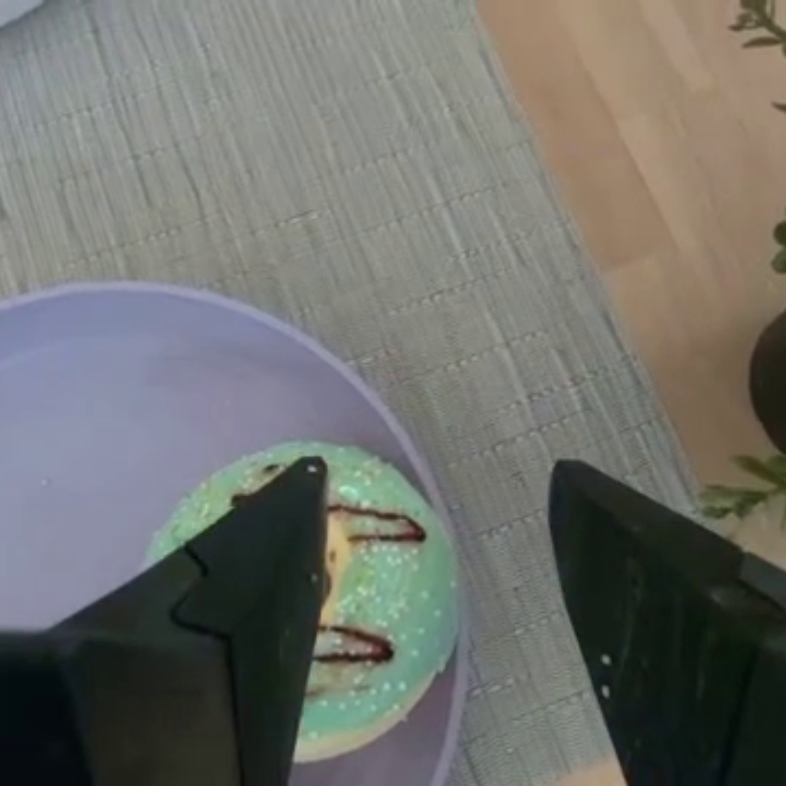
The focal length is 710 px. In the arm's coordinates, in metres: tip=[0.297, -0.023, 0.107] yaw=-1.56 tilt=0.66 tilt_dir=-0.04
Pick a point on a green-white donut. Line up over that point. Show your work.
Green-white donut: at (387, 634)
Where the gripper would land: (402, 555)
Gap right in the image ≈ -0.004 m
Gap up in the image ≈ -0.019 m
Image right, in the arm's axes = (cos(yaw), sin(yaw)) = (cos(-1.56), sin(-1.56)) = (0.011, -1.000)
Image up, in the arm's axes = (-sin(yaw), cos(yaw)) = (1.000, 0.011)
Move = gap right × image right + gap up × image up = -0.004 × (0.011, -1.000) + (-0.019) × (1.000, 0.011) = (-0.019, 0.004) m
Goal = tip + move = (0.297, -0.023) + (-0.019, 0.004) = (0.278, -0.019) m
Distance to move = √((-0.019)² + 0.004²) = 0.019 m
Lined up before the move (within 0.02 m)? 0.019 < 0.02, so yes
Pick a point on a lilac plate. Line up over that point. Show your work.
Lilac plate: at (1, 481)
Where the gripper would land: (402, 555)
Gap right in the image ≈ -0.120 m
Gap up in the image ≈ 0.024 m
Image right, in the arm's axes = (cos(yaw), sin(yaw)) = (cos(-1.56), sin(-1.56)) = (0.011, -1.000)
Image up, in the arm's axes = (-sin(yaw), cos(yaw)) = (1.000, 0.011)
Move = gap right × image right + gap up × image up = -0.120 × (0.011, -1.000) + 0.024 × (1.000, 0.011) = (0.023, 0.120) m
Goal = tip + move = (0.297, -0.023) + (0.023, 0.120) = (0.320, 0.097) m
Distance to move = √(0.023² + 0.120²) = 0.122 m
Lined up before the move (within 0.02 m)? 0.122 ≥ 0.02, so no
